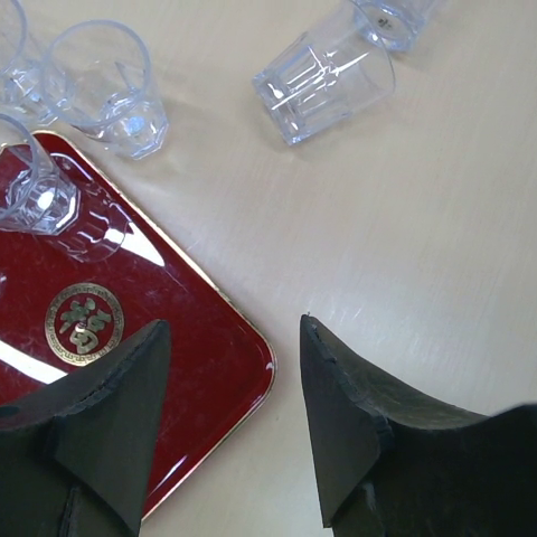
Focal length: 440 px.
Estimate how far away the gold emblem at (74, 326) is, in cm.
29.7
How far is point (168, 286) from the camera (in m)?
0.29
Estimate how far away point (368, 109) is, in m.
0.30
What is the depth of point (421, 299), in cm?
28.4
